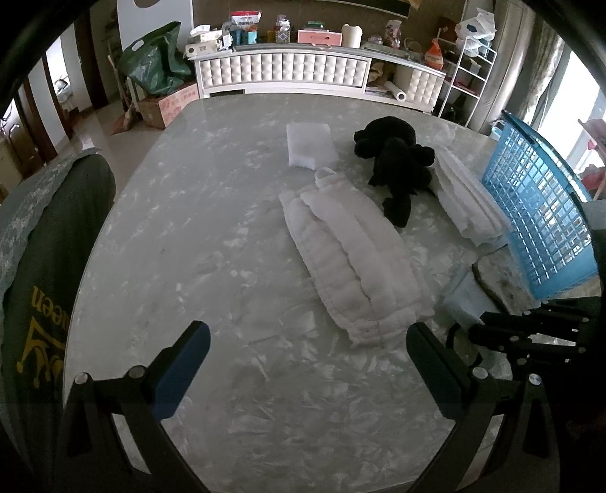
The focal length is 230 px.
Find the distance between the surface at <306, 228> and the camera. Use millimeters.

200 mm.

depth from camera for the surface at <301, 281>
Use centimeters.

17.4 cm.

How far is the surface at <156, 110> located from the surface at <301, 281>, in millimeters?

1420 mm.

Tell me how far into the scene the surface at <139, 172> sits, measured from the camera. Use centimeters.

23.4 cm.

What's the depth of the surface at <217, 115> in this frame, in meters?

0.315 m.

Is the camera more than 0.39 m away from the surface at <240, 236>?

No.

